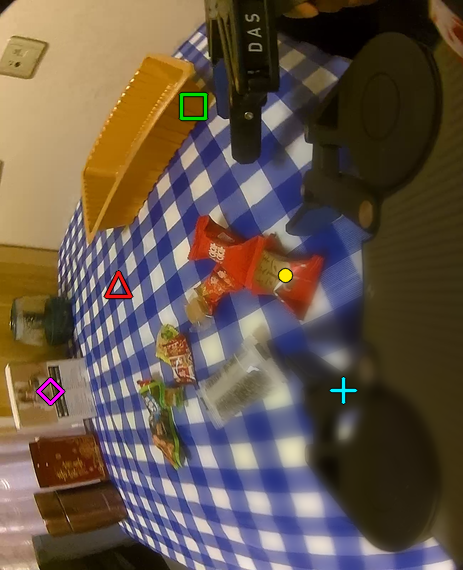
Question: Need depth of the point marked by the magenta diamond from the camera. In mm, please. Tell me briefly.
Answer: That's 421 millimetres.

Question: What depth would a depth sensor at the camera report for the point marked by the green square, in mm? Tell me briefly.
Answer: About 251 millimetres.

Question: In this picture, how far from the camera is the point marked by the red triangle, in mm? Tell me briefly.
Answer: Roughly 394 millimetres from the viewpoint.

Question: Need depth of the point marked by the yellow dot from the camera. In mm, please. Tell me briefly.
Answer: Looks like 161 millimetres.

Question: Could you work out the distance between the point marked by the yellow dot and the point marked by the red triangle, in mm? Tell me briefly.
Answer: Estimated: 310 millimetres.

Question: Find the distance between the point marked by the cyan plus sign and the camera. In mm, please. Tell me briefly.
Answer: Maybe 70 millimetres.

